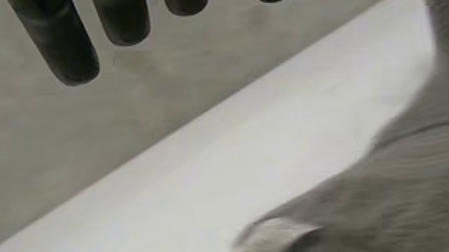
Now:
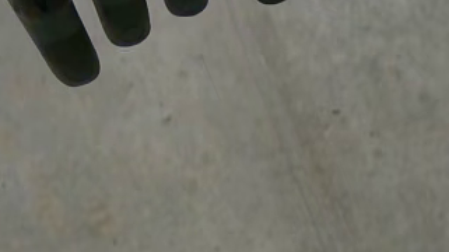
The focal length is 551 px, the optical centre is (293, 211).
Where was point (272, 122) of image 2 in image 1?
out of view
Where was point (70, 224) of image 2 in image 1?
out of view
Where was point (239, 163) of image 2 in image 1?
out of view
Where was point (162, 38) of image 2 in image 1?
out of view
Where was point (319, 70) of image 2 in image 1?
out of view
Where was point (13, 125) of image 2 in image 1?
out of view
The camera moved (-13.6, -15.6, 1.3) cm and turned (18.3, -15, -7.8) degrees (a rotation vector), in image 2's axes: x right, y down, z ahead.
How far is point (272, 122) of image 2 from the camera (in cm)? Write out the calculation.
In image 1: out of view, so can't triangulate
Estimated depth ≈ 70.8 cm
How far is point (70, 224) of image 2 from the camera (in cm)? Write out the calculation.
In image 1: out of view, so can't triangulate
Estimated depth ≈ 64.9 cm
